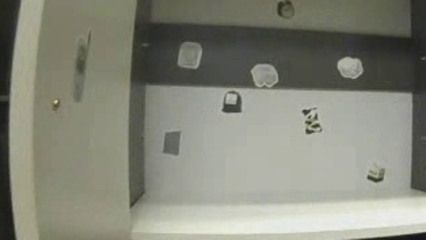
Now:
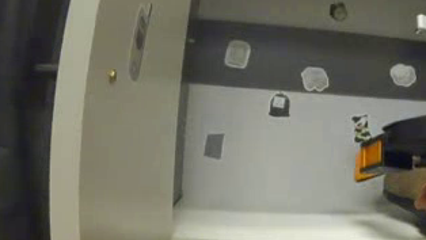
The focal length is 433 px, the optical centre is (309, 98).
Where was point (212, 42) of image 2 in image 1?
[165, 45]
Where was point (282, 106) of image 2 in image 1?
[235, 102]
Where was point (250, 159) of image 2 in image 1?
[206, 154]
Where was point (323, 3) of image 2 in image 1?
[271, 2]
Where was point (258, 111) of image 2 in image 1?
[212, 108]
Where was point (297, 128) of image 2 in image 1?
[250, 122]
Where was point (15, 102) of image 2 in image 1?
out of view
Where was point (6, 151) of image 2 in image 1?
out of view
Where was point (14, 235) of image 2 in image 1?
out of view
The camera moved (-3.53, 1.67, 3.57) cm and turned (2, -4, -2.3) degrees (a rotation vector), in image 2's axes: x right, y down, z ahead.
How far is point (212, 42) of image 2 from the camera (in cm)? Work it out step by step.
Same point in image 1: (165, 45)
Lens distortion: too large to triangulate
Estimated depth ≈ 67.5 cm
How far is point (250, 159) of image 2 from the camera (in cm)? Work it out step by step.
Same point in image 1: (206, 154)
Lens distortion: too large to triangulate
Estimated depth ≈ 68.5 cm
